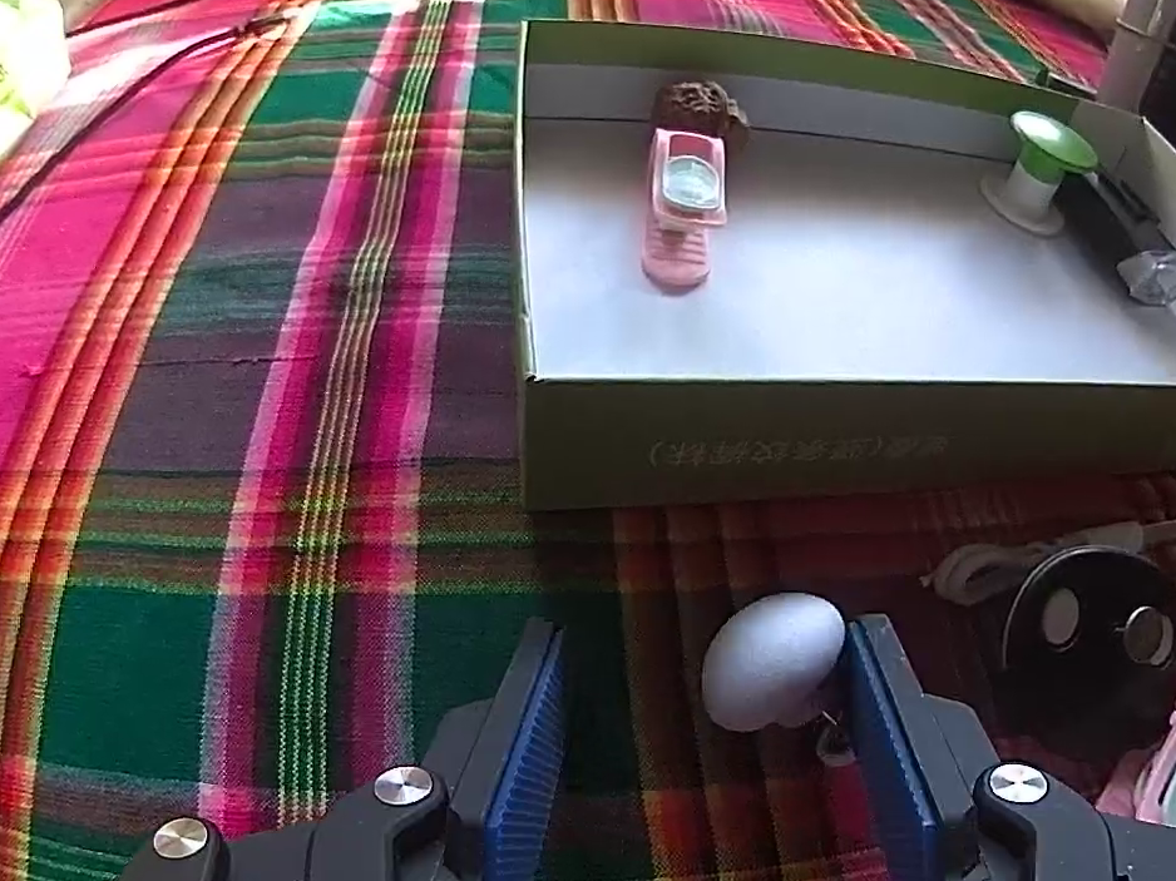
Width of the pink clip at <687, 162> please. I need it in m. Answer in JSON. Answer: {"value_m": 0.018}
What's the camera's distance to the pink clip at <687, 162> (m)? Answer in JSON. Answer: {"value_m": 0.181}
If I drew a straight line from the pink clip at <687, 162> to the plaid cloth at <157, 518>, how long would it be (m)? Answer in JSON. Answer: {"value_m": 0.145}
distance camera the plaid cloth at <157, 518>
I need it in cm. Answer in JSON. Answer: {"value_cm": 12.5}
